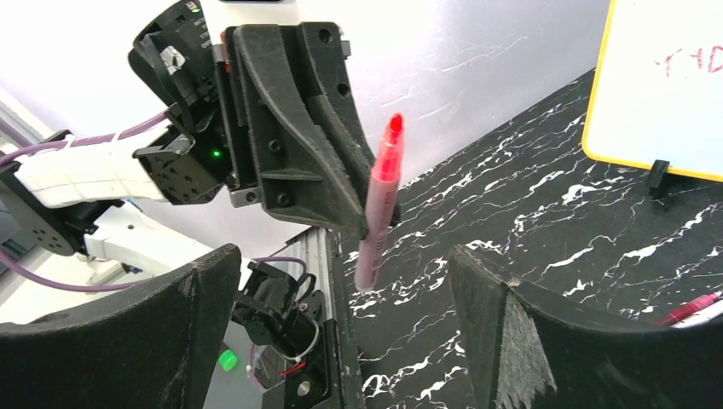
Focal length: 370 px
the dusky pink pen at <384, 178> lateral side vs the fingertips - Right.
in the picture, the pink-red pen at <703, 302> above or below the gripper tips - Below.
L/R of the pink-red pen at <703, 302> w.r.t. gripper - Right.
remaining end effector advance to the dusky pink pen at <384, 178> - 0.4 inches.
